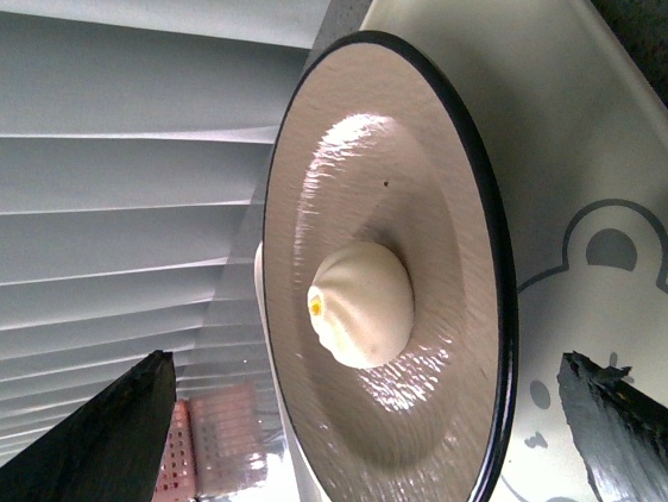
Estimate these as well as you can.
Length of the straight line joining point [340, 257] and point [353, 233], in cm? 3.9
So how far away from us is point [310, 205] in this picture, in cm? 27.8
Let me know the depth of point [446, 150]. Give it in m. 0.148
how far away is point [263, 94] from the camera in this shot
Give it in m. 0.396
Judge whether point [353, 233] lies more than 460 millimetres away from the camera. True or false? False.
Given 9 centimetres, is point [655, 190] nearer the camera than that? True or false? False.
